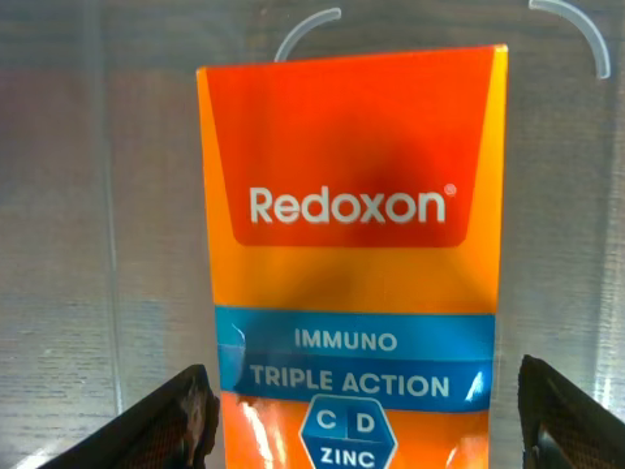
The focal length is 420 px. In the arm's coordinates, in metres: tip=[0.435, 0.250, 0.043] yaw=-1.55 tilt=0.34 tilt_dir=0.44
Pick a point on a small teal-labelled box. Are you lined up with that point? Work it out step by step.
Small teal-labelled box: at (348, 440)
Where the gripper would land: (346, 385)
Offset right in the image ≈ 0.001 m
Offset up in the image ≈ -0.014 m
Image right, in the arm's axes = (cos(yaw), sin(yaw)) = (cos(-1.55), sin(-1.55)) = (0.021, -1.000)
Image up, in the arm's axes = (-sin(yaw), cos(yaw)) = (1.000, 0.021)
Move = offset right * image right + offset up * image up = 0.001 * (0.021, -1.000) + (-0.014) * (1.000, 0.021) = (-0.014, -0.001) m
Goal = tip + move = (0.435, 0.250) + (-0.014, -0.001) = (0.421, 0.249) m
Distance to move = sqrt((-0.014)^2 + (-0.001)^2) = 0.014 m
Lined up (within 0.02 m)? 0.014 < 0.02, so yes
